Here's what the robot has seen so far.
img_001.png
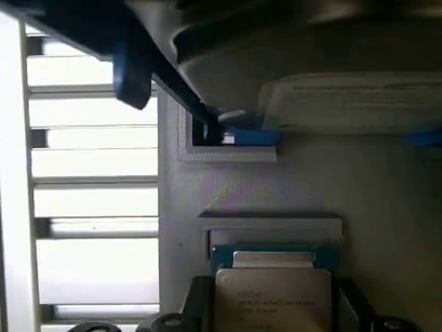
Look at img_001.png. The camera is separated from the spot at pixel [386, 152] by 17.3 centimetres.
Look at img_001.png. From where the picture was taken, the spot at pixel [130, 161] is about 18.8 centimetres away.
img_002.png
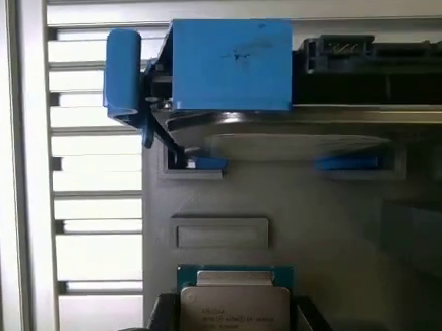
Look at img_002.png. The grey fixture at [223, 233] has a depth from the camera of 23.0 centimetres.
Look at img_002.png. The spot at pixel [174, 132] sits 11.6 centimetres from the camera.
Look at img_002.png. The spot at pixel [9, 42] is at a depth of 24.5 centimetres.
